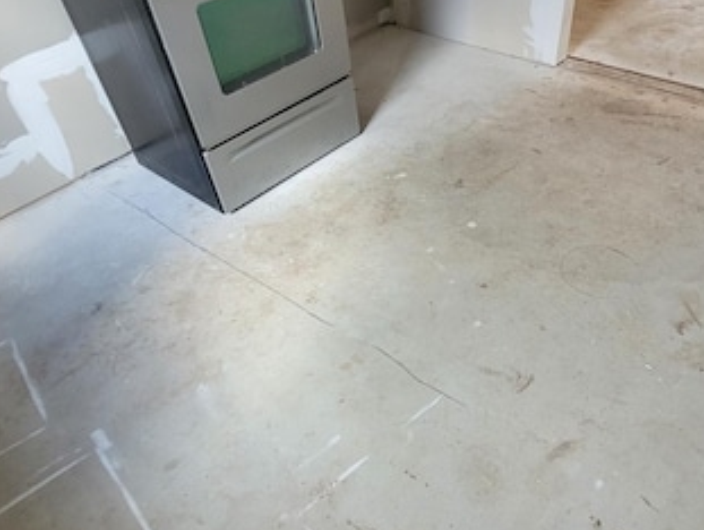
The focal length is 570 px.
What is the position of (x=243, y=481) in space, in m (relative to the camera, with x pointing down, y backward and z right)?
(0.50, -1.33, -0.23)

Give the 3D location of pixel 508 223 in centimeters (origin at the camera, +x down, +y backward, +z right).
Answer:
(-14, -183, 53)

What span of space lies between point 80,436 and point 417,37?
2493mm

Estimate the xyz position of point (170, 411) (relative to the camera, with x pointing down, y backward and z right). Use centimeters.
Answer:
(37, -150, -44)

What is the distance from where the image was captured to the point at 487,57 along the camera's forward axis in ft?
9.13

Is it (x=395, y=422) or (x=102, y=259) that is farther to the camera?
(x=102, y=259)

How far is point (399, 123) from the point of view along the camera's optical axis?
94.5 inches

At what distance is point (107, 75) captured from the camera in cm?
212

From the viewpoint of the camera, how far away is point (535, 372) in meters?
1.40

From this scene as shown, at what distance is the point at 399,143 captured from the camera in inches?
89.7

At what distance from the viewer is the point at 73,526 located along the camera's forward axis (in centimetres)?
132

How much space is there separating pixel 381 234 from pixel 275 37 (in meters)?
0.74

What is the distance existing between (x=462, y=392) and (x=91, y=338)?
1072mm

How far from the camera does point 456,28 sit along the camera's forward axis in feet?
9.57

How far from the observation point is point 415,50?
2928 millimetres

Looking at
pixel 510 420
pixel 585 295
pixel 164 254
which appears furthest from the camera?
pixel 164 254

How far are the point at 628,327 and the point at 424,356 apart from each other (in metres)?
0.56

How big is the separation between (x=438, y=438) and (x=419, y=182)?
1.04m

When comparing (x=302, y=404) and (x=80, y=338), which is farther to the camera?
(x=80, y=338)

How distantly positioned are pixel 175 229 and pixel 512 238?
1.15 meters

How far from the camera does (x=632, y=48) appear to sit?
261 centimetres

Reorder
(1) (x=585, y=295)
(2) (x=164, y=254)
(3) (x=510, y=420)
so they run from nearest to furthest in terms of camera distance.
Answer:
(3) (x=510, y=420) < (1) (x=585, y=295) < (2) (x=164, y=254)

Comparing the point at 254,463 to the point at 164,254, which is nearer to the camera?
the point at 254,463
